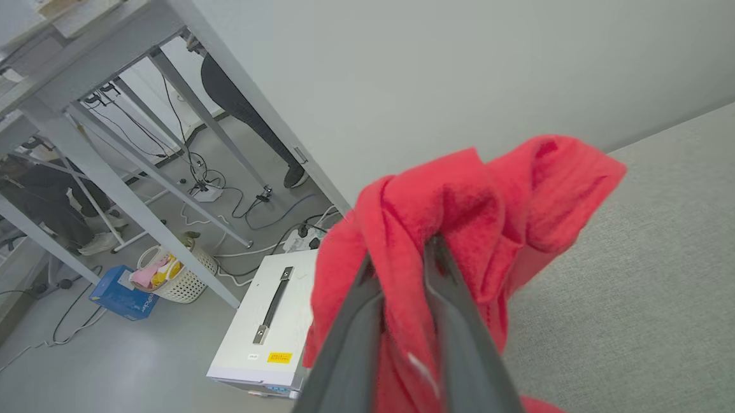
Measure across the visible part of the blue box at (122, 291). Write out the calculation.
True size ~ 19.5 cm
Opposite edges: (101, 279), (151, 307)
Size in the image = sqrt((151 - 101)**2 + (307 - 279)**2) = 57 px
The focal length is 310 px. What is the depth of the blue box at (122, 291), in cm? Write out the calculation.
Distance = focal length * true size / size in the image = 310 * 19.5 / 57 = 106.1 cm
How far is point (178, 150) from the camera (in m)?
2.16
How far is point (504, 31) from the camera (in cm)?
42.8
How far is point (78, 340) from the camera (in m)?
1.25
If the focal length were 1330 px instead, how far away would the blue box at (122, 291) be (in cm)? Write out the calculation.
Distance = focal length * true size / size in the image = 1330 * 19.5 / 57 = 455.0 cm
